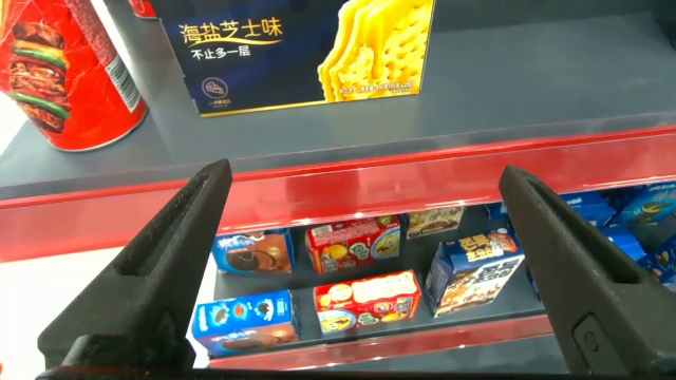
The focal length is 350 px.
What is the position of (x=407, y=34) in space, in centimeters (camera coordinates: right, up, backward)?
(4.3, 9.8, -21.0)

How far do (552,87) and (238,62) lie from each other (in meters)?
0.219

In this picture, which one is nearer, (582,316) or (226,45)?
(582,316)

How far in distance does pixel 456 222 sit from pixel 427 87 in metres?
0.403

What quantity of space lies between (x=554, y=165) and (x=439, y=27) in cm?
16.1

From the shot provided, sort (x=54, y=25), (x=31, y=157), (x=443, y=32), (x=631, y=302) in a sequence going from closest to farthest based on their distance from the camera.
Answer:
(x=631, y=302), (x=54, y=25), (x=31, y=157), (x=443, y=32)

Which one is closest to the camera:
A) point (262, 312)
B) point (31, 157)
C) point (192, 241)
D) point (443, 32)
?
point (192, 241)

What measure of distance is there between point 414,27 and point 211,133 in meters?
0.143

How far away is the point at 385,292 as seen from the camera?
1.521 feet

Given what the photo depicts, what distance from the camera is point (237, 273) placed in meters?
0.579

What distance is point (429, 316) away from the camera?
1.702 ft

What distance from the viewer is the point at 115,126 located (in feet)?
0.705

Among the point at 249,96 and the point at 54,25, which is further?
the point at 249,96

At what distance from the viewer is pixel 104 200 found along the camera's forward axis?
7.81 inches

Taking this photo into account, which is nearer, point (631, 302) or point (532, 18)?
point (631, 302)

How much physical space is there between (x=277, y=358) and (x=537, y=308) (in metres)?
0.401

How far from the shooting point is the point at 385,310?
0.482 m

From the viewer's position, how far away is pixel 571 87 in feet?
0.811

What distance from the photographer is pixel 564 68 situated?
10.35 inches

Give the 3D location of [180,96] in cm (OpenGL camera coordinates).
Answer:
(-11.4, 7.1, -24.9)

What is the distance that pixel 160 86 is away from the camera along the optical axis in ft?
0.846

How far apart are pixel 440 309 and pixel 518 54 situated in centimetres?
36.2

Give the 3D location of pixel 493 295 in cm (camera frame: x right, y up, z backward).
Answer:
(23.0, -14.9, -50.7)
